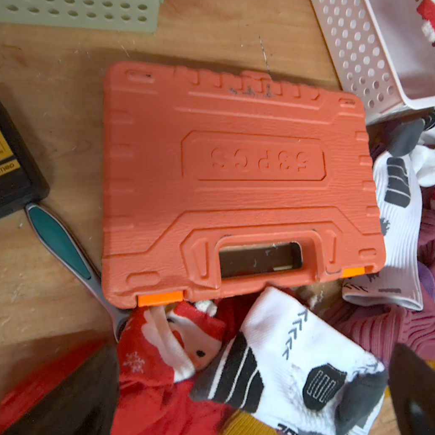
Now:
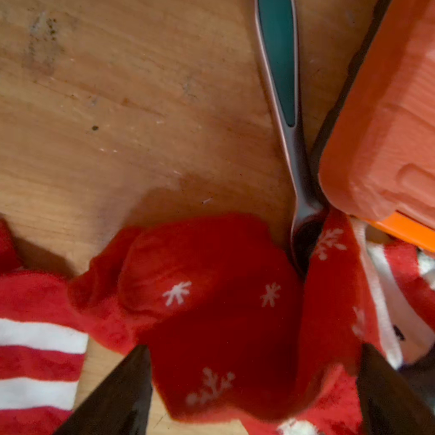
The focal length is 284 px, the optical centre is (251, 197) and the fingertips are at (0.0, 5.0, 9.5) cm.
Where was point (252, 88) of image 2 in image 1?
[59, 270]
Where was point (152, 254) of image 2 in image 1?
[13, 402]
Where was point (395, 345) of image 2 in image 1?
[184, 362]
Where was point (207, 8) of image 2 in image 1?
[13, 246]
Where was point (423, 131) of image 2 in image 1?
[128, 257]
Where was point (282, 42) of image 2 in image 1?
[61, 242]
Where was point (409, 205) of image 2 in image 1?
[140, 290]
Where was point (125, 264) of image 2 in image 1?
out of view
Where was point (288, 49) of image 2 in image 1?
[67, 243]
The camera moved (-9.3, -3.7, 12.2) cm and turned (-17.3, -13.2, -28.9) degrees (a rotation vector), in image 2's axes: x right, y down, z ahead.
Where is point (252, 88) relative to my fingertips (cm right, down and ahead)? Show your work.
In image 1: (59, 270)
Lens distortion: small
Corrected for the turn = (59, 270) rotated by (17.3, 13.2, 28.9) degrees = (149, 107)
Shift in x = 149 − 252 = -103 px
Pixels from centre = 149 − 251 = -102 px
Depth = (focal length × move right − pixels from centre × move ahead) / shift = (284 × (-9.3) − (-102) × 12.2) / (-103) = (-2641.2 − (-1244.4)) / (-103) = -1396.8 / (-103) = 13.6 cm
Right of the camera ≈ 0.0 cm
Down from the camera ≈ -4.9 cm
From the fingertips = (right, down, depth) − fingertips = (0.0, -4.9, 13.6) − (0.0, 5.0, 9.5) = (0.0, -9.9, 4.1) cm
Between the fingers? no
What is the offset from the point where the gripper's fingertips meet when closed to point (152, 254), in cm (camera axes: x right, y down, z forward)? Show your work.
In image 1: (13, 402)
Lens distortion: small, but non-square pixels can throw off triangulation
Depth ≈ 11.1 cm
Right of the camera = (x − centre x) × depth / focal length = (152 − 251) × 11.1 / 284 = -3.9 cm
Down from the camera = (y − centre y) × depth / focal length = (254 − 197) × 11.1 / 284 = 2.2 cm
From the fingertips = (right, down, depth) − fingertips = (-3.9, 2.2, 11.1) − (0.0, 5.0, 9.5) = (-3.9, -2.8, 1.6) cm
Between the fingers? no
